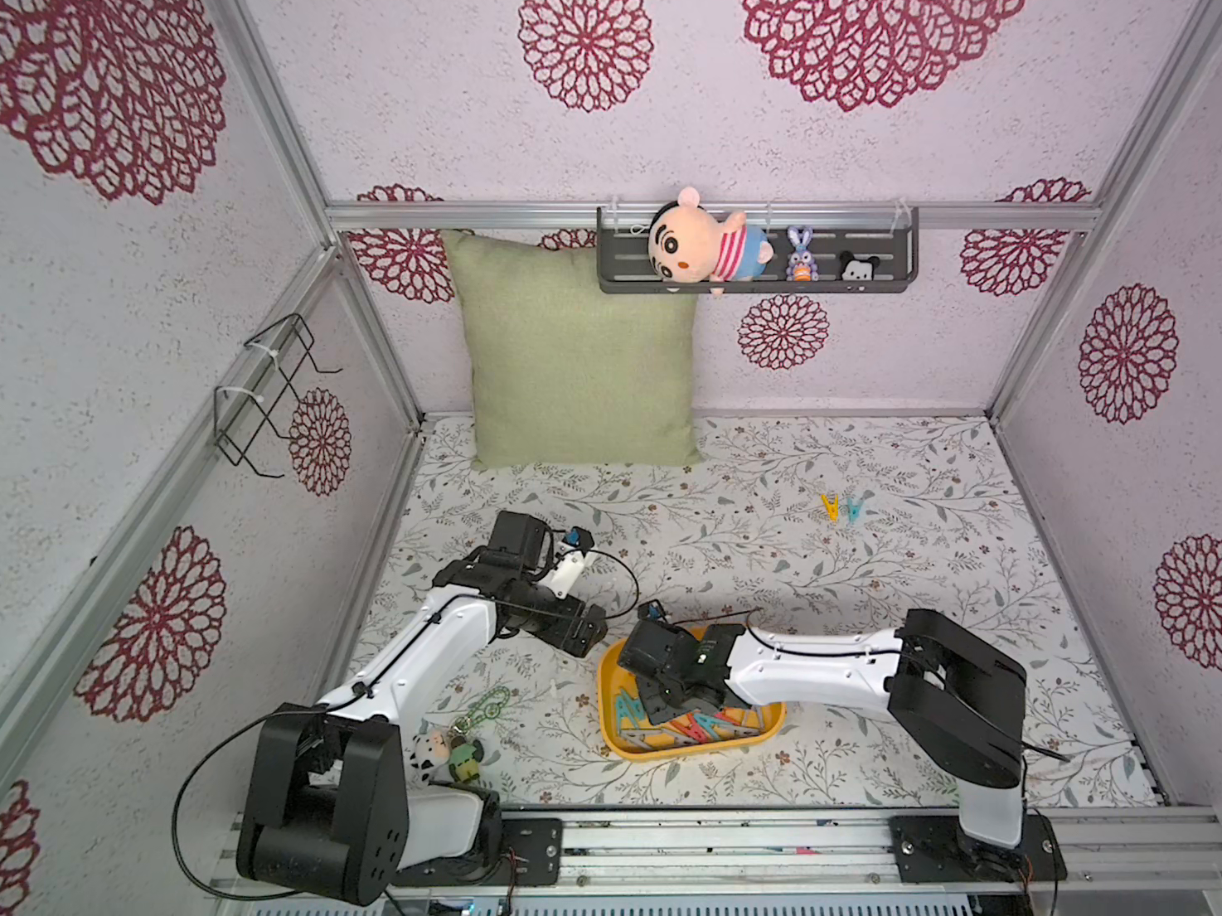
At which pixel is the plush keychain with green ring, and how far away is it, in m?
(450, 744), 0.824 m
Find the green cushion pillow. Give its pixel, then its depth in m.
(622, 361), 1.001 m
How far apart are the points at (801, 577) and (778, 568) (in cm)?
3.9
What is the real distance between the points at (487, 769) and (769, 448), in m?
0.720
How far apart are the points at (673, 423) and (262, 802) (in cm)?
77.9
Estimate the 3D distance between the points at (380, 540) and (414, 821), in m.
0.672
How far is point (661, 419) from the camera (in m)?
1.063
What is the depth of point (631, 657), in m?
0.687
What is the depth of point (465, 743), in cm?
82.9
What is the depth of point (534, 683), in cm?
89.7
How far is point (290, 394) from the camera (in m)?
0.846
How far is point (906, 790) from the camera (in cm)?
80.5
